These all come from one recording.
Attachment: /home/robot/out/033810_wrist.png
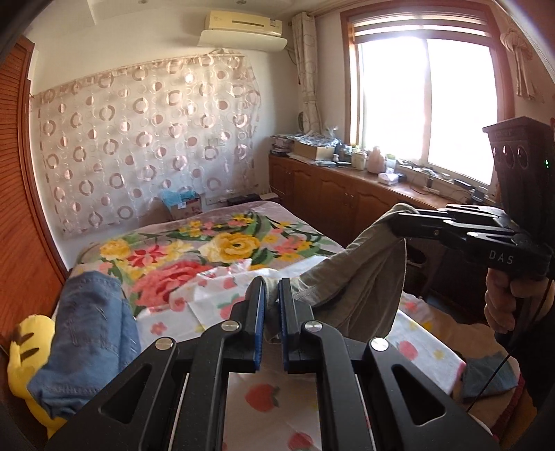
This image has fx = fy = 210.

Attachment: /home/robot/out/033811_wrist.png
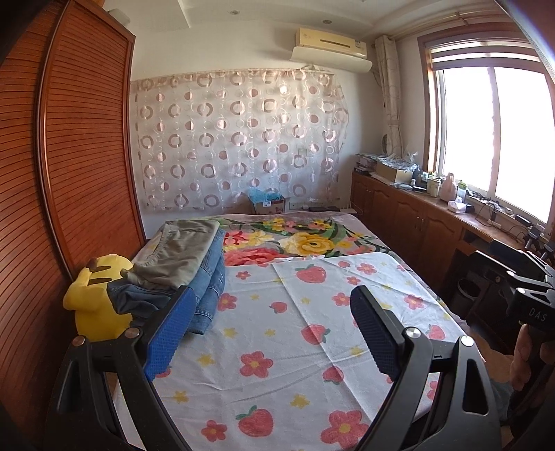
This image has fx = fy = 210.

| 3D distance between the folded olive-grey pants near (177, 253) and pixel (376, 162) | 2.16 metres |
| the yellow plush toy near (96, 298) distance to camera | 0.44 metres |
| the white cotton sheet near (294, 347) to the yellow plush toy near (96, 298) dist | 0.54 metres |
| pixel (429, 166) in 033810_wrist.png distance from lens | 1.32 metres |
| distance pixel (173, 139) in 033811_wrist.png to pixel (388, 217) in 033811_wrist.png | 2.24 metres |
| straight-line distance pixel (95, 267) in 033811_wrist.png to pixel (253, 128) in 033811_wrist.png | 1.88 metres |
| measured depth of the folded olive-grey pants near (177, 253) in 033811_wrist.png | 0.41 metres |
